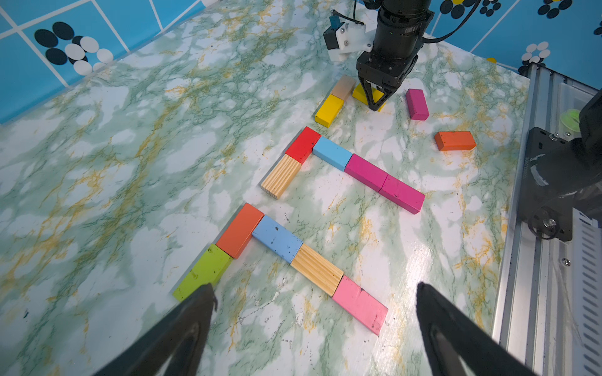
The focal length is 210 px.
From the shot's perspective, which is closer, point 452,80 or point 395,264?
point 395,264

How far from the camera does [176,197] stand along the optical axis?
293 millimetres

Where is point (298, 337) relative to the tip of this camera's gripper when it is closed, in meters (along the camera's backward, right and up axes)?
(-0.140, -0.014, -0.118)

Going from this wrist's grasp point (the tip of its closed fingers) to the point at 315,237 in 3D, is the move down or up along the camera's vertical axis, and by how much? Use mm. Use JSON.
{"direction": "down", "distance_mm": 28}

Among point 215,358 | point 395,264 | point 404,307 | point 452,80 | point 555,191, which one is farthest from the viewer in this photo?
point 452,80

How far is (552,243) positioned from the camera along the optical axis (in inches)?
12.18

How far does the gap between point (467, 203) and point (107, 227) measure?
50.4cm

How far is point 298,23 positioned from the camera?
0.50 m

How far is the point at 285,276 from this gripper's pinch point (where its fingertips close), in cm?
18.0

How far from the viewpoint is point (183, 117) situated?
0.35 metres

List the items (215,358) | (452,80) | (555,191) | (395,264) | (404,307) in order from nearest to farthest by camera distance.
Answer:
(215,358) → (404,307) → (395,264) → (555,191) → (452,80)

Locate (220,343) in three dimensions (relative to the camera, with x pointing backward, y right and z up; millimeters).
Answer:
(-227, -97, -170)

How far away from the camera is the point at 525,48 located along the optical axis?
1.662ft

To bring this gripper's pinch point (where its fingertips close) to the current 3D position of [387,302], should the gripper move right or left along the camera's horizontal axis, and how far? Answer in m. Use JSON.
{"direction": "right", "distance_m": 0.093}

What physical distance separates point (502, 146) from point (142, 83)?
2.155 ft

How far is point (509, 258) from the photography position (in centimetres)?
29.5

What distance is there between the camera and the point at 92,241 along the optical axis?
10.22 inches

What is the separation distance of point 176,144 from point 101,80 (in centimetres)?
19.7

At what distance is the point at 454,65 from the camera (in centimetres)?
48.0

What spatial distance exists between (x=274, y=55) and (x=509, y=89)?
1.682 ft

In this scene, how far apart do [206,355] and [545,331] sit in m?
0.40

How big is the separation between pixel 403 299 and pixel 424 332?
0.665 ft

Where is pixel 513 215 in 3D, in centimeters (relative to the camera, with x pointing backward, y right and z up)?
(-32.5, 31.1, -5.8)

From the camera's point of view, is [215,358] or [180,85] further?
[180,85]

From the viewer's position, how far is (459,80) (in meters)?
0.46

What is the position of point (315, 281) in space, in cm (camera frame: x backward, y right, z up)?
(-24.9, 0.6, -11.6)
